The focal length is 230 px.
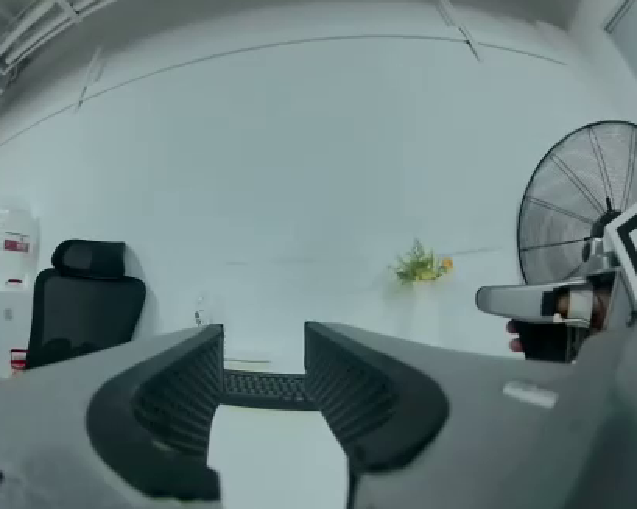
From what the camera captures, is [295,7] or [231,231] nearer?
[231,231]

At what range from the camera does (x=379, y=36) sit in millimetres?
903

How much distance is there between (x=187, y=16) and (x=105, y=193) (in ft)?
4.41

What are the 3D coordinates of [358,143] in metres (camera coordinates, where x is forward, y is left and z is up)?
(0.848, -0.168, 0.413)

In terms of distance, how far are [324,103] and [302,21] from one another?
0.63 metres

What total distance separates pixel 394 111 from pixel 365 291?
718 mm

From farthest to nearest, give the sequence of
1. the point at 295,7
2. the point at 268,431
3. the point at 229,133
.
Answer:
the point at 295,7, the point at 229,133, the point at 268,431

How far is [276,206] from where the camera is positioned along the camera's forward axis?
2.689 ft

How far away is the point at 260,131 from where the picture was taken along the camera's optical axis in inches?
33.11

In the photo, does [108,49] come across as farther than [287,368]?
Yes

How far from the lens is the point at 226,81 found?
859 millimetres

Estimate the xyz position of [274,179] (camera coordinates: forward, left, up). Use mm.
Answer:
(828, 155, 276)

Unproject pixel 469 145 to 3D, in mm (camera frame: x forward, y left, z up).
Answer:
(864, -641, 413)

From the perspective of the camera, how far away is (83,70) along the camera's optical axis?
84.3cm

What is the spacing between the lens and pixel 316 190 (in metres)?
0.83

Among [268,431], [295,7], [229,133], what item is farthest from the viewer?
[295,7]

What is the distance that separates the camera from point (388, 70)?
2.896 feet

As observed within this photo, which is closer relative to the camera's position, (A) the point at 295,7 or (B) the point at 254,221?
(B) the point at 254,221

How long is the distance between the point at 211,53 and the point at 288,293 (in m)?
1.27

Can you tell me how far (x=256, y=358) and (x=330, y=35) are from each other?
1.49 m

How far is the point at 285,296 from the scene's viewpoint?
0.80m

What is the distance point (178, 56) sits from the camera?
34.21 inches

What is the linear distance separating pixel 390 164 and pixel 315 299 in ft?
1.83
